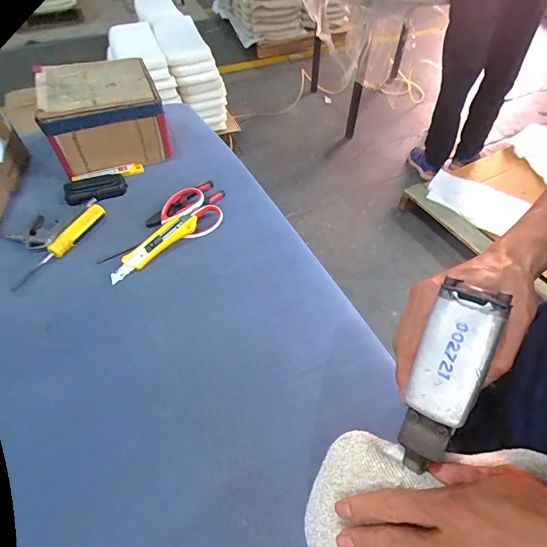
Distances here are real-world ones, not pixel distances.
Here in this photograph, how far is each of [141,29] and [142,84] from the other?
1.57 meters

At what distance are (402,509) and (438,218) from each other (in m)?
1.55

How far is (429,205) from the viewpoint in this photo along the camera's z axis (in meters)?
1.62

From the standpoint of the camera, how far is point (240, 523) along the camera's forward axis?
0.38 metres

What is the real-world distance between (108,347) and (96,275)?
0.14m

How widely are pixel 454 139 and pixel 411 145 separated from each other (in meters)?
0.40

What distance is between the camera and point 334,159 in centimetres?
210.0

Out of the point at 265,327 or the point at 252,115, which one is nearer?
the point at 265,327

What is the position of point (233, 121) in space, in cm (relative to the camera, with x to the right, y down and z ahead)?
(-23.7, -89.1, 211.8)

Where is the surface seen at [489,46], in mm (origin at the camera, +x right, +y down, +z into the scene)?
(865, -910, 1452)

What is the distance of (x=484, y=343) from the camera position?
0.733 feet

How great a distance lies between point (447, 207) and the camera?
5.289ft

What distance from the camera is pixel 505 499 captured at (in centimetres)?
21.5

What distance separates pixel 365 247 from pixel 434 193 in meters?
0.40

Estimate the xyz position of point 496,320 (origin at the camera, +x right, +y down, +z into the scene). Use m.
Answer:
(0.136, 0.029, 0.221)

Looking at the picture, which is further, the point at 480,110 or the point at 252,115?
the point at 252,115

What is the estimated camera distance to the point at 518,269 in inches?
10.82

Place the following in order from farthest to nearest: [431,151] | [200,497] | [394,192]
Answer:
[394,192] > [431,151] > [200,497]

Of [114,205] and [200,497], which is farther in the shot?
[114,205]

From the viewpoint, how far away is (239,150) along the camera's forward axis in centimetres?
208.3

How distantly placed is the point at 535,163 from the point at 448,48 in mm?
755

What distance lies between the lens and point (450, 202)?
162.0 centimetres

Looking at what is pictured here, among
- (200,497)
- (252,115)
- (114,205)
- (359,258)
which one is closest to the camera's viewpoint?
(200,497)
